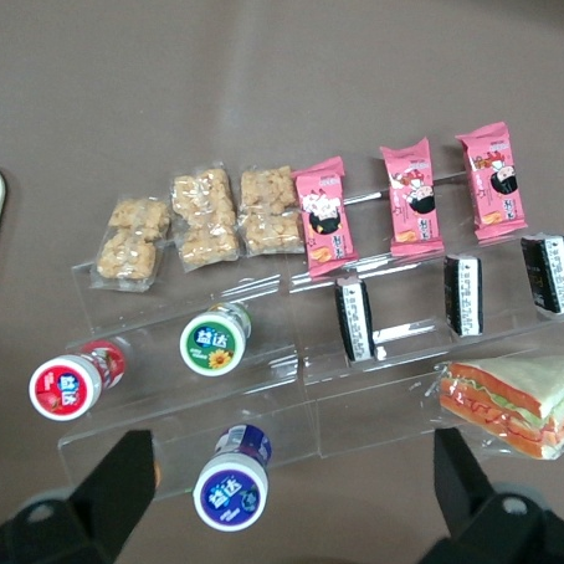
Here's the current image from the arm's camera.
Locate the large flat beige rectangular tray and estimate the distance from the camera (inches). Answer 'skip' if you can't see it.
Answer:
skip
